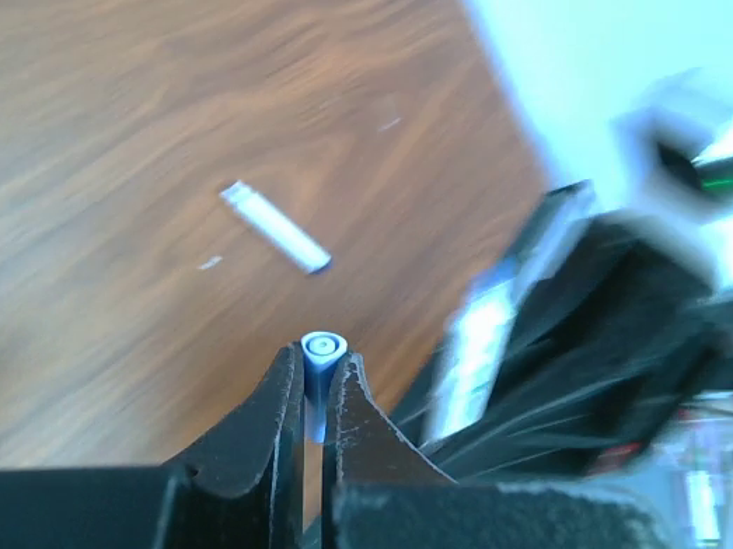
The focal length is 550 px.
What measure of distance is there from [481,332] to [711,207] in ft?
0.318

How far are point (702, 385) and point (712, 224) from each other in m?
0.061

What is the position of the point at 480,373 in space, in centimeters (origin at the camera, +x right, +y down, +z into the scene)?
(4.1, 3.6, 20.1)

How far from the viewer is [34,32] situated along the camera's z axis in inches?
10.26

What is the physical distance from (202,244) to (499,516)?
295 mm

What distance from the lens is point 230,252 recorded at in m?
0.319

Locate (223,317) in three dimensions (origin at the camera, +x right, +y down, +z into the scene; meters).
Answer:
(-0.081, 0.024, 0.308)

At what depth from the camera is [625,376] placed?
200 mm

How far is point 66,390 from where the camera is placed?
9.62 inches

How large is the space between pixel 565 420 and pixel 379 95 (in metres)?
0.314

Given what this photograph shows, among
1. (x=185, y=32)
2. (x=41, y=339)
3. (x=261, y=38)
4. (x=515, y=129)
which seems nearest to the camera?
(x=41, y=339)

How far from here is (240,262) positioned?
0.323m

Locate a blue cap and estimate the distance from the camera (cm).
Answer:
[323, 348], 13.5 cm

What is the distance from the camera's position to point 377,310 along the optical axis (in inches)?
15.77

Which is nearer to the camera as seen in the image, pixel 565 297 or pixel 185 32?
pixel 565 297

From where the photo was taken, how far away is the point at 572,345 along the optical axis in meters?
0.222

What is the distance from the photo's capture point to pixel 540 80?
648 mm

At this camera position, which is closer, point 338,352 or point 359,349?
point 338,352
